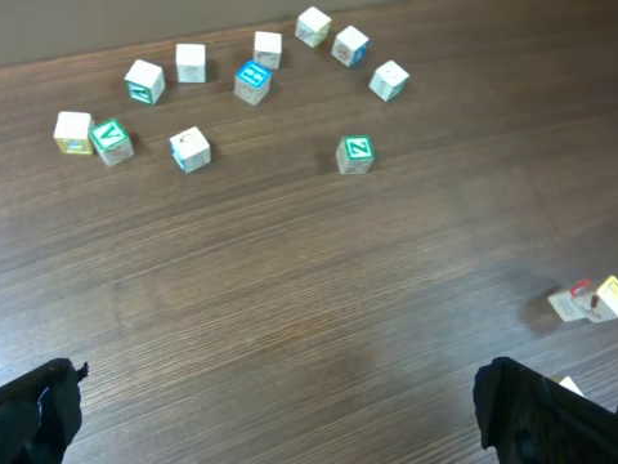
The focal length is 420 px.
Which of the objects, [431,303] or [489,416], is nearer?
[489,416]

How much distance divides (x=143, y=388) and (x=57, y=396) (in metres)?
0.298

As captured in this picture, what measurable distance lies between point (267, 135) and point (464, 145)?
242mm

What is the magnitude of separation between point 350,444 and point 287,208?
232mm

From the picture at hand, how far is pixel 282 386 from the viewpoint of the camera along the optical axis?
1.221ft

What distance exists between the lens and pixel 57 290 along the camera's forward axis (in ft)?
1.202

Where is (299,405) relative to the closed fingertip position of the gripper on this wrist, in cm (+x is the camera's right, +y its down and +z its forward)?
(-0.2, 11.9, 27.3)

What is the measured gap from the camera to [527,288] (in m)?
0.458

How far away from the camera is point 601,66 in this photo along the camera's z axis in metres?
0.633

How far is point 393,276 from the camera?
0.435 m

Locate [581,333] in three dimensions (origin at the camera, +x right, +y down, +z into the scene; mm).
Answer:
(283, 105, 448)

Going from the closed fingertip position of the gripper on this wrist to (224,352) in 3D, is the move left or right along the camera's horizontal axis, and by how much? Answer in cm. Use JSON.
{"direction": "left", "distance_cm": 7.0}

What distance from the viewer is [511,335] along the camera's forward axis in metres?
0.433

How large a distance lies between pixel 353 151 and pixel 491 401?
376mm

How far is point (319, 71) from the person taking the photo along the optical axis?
0.529 m

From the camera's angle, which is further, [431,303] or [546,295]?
[546,295]

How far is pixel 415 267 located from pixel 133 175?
1.015ft

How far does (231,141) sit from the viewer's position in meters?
0.465

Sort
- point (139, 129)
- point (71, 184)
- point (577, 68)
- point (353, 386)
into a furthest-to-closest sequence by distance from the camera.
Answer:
point (577, 68) > point (139, 129) > point (71, 184) > point (353, 386)

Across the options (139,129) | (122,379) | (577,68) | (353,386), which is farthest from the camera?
(577,68)

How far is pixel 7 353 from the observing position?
1.109 ft

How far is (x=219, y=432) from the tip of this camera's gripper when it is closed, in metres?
0.295

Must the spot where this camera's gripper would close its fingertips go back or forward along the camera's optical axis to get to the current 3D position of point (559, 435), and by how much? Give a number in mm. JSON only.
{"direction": "back", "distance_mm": 21}

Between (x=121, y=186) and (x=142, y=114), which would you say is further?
(x=142, y=114)

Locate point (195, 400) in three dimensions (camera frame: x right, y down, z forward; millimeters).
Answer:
(-99, 145, 353)

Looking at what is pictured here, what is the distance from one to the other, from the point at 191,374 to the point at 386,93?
0.389 meters

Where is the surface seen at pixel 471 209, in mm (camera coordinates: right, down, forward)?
(184, -26, 486)
